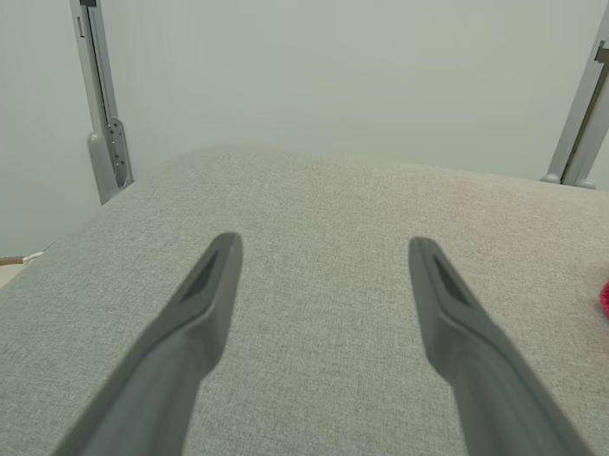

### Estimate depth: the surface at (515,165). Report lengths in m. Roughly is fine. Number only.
0.85

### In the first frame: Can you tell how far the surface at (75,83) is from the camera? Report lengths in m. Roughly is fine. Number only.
0.79

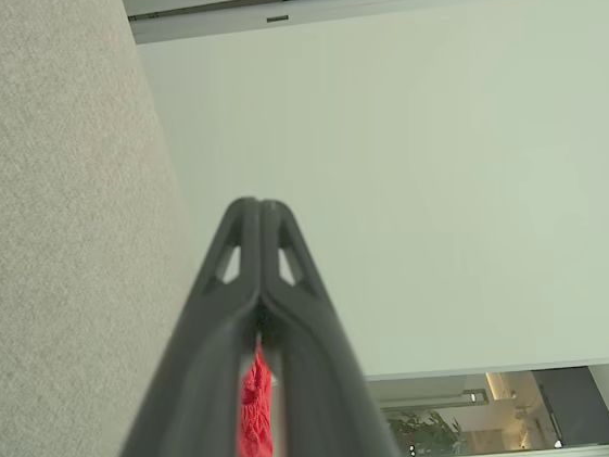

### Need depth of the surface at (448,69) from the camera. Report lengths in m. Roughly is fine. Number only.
0.90

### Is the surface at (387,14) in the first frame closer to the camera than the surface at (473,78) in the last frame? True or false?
true

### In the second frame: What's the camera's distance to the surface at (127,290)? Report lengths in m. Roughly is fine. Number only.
0.36

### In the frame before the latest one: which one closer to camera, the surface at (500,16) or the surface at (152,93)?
surface at (500,16)

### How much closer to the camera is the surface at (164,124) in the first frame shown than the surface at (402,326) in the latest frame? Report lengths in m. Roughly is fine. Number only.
0.39

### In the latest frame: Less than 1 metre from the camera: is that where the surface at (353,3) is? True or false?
true

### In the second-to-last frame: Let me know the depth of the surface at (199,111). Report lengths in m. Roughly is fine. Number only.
0.93

